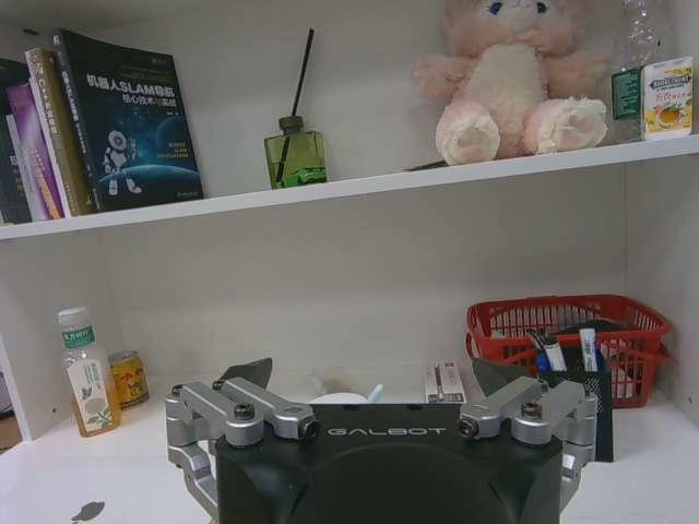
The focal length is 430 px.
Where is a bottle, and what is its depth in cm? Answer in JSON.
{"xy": [83, 372], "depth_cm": 65.9}
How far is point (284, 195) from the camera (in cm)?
49.9
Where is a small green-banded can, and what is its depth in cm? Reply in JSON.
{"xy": [129, 378], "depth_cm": 74.8}
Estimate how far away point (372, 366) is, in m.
0.803
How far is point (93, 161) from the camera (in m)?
0.618
